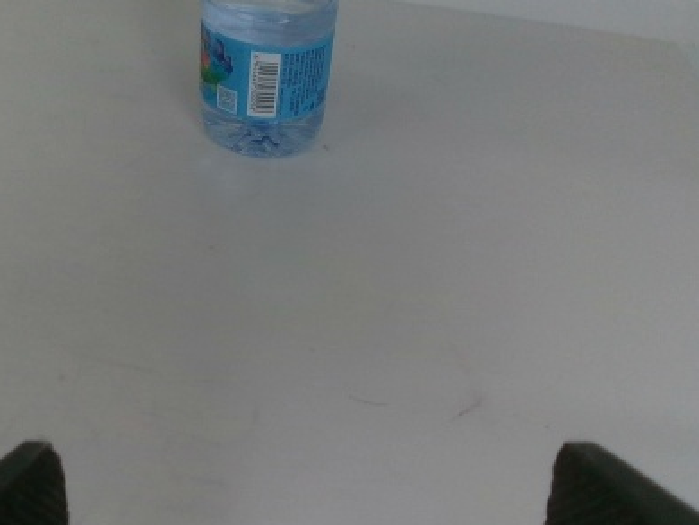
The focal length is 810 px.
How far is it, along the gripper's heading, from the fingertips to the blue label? about 28 centimetres
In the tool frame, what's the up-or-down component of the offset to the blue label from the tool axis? up by 3 centimetres
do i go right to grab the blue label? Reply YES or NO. NO
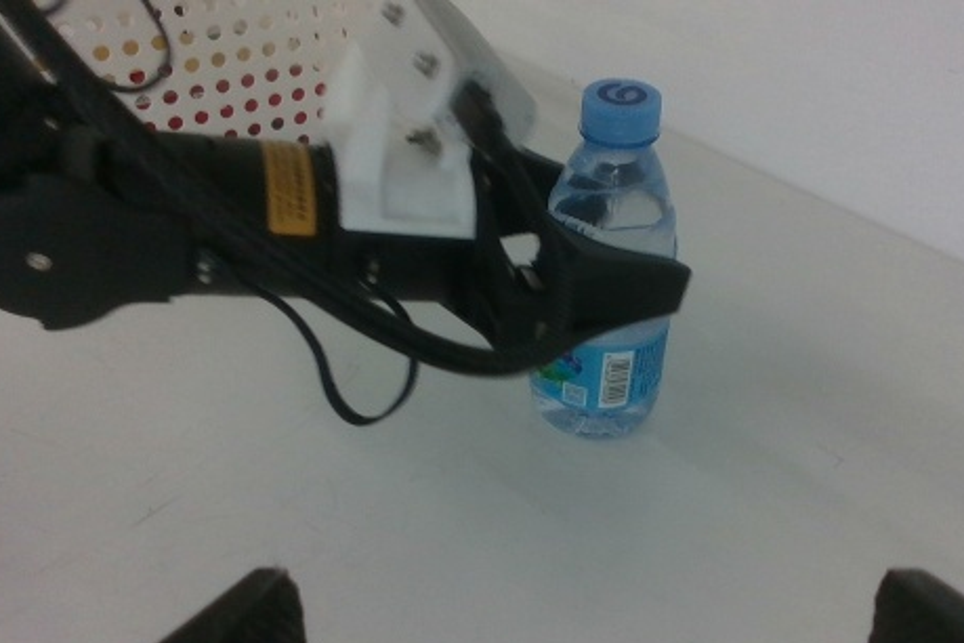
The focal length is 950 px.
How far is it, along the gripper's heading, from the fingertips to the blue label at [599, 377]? about 29 centimetres
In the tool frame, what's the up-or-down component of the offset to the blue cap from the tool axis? up by 4 centimetres
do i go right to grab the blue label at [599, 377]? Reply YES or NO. YES
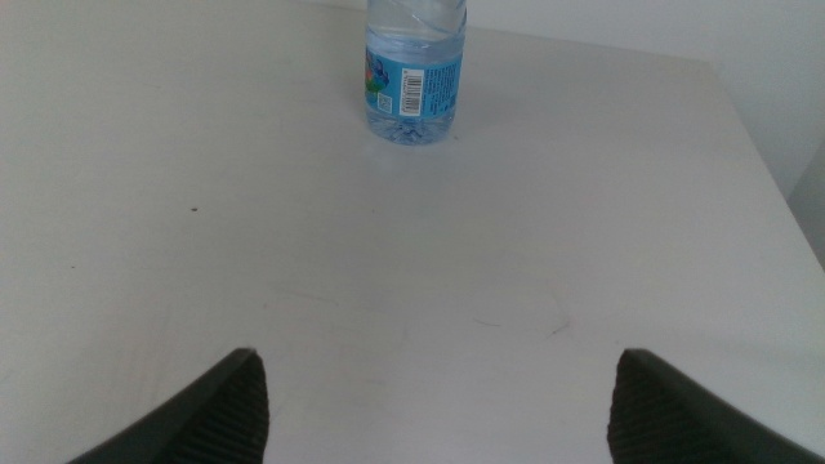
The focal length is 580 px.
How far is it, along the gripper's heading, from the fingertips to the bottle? about 28 centimetres
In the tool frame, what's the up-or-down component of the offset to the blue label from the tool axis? up by 3 centimetres
